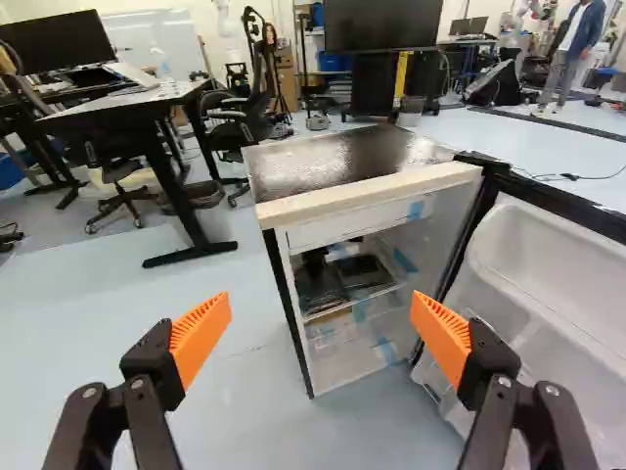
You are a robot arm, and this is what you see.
How far is the small fridge seen at (342, 162) from where the picture was taken? In cm, please. A rough figure will do.
50 centimeters
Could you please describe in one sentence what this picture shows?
A gripper with two orange-padded fingers faces a small open fridge in a workspace with desks, office chairs, monitors and a person standing in the background.
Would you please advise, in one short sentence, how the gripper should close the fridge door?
Push the outer side of the door gently so it swings towards the cabinet, keeping the fingers clear of the gap.
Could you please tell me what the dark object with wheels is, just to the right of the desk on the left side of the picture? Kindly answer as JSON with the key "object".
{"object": "office chair"}
Based on this photo, what's the distance between the surface at (60, 170) and the small fridge seen at (342, 162)? In cm, please. A rough figure will do.
299 centimeters
